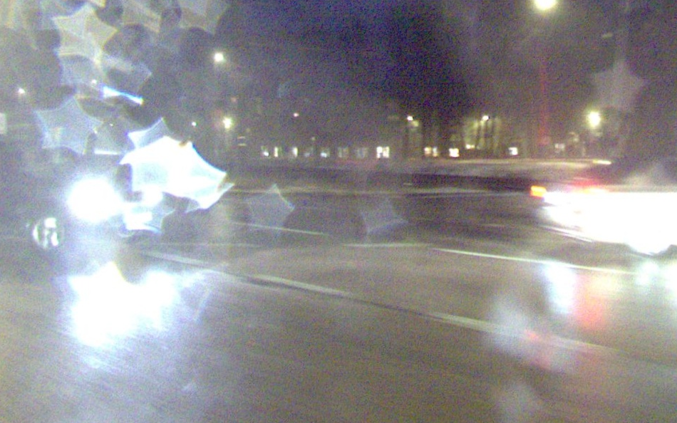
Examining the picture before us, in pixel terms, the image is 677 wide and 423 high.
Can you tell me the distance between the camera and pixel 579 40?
57.0m

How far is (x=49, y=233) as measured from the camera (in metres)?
10.8

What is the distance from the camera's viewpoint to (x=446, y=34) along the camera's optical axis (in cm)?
6182

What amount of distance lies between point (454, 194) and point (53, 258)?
13368 mm

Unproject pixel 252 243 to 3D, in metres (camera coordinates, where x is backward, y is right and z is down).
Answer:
(-11.93, -1.38, 0.51)

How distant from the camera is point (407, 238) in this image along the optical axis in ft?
40.1

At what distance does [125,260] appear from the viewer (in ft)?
33.4

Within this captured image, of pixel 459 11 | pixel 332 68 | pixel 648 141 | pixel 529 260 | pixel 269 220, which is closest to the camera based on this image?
pixel 529 260

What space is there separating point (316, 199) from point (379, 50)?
175 feet

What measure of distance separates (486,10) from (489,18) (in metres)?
5.58

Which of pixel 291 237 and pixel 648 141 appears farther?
pixel 648 141

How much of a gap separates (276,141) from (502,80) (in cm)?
2798

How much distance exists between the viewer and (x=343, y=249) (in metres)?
11.0

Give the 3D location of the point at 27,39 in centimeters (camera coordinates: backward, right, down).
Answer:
(-4706, -1984, -1078)

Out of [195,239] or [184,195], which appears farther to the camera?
[184,195]

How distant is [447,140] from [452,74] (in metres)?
6.56

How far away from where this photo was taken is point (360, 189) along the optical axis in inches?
926

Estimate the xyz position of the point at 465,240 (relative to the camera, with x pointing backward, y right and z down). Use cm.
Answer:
(-1198, 217, 48)

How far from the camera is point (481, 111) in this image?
6046cm

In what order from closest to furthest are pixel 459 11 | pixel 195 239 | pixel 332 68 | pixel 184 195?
pixel 195 239, pixel 184 195, pixel 459 11, pixel 332 68

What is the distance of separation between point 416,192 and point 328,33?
56.9 meters

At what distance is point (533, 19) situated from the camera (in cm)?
5576

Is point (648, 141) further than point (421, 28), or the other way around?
point (421, 28)
